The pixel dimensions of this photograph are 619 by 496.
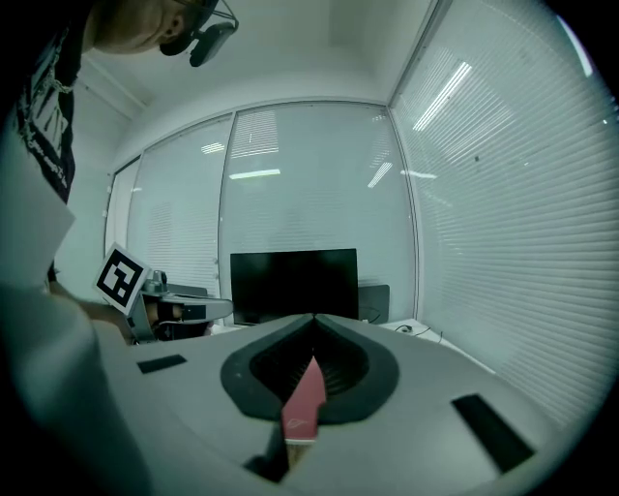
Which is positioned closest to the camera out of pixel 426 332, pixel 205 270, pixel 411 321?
pixel 426 332

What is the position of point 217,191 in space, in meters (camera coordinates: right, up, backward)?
(-0.636, 0.366, -0.854)

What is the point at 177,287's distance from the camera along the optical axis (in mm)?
810

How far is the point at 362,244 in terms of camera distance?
0.792 meters

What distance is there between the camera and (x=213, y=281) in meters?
0.826

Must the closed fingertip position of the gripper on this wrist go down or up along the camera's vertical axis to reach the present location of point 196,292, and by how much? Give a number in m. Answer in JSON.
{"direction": "down", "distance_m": 0.256}

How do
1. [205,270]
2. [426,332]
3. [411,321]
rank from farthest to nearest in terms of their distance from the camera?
[205,270] → [411,321] → [426,332]

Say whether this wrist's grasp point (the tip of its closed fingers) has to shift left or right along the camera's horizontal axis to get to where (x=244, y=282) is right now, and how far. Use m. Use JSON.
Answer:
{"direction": "left", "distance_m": 0.319}

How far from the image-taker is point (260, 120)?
86.2 cm

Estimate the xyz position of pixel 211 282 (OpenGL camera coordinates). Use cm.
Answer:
(-64.9, -23.9, -82.6)

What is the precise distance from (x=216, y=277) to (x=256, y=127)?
3.573 ft

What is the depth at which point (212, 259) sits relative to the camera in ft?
2.735

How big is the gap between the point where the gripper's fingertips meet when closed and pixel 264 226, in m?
0.786

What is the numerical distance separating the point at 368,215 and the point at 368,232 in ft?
0.331

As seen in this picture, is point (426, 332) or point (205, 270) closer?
point (426, 332)

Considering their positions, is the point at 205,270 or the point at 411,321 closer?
the point at 411,321

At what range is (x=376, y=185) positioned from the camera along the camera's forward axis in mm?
797

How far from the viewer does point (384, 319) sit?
2.417 ft

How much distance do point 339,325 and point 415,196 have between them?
0.964 metres

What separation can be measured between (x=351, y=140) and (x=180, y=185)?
4.332ft

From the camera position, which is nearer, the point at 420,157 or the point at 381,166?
the point at 420,157

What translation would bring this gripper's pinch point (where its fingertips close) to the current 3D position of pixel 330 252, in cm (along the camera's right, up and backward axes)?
(9.0, 2.3, -52.7)

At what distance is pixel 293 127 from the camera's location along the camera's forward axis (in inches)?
33.19

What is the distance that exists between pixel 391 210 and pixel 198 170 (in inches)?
54.31

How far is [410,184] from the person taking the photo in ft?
2.513

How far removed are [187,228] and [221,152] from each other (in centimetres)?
60.4

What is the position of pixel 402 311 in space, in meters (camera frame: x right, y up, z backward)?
(0.554, -0.399, -0.756)
